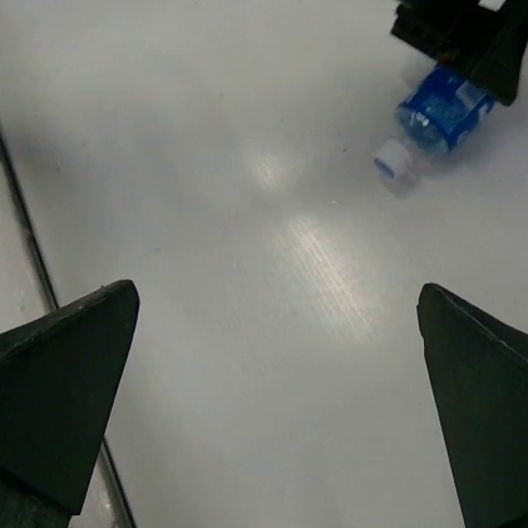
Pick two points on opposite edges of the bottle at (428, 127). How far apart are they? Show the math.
Physical span ≈ 5.9 cm
Edges: (402, 103), (452, 150)
Apparent span = √((452 - 402)² + (150 - 103)²) = 69 px
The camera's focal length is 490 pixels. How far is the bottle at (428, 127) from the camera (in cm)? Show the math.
Depth = focal length · physical span / apparent span = 490 · 5.9 / 69 = 41.9 cm
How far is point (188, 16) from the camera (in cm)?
57.7
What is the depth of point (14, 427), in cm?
8.7
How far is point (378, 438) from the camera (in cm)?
38.6
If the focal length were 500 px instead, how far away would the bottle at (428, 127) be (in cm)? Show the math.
Depth = focal length · physical span / apparent span = 500 · 5.9 / 69 = 42.8 cm
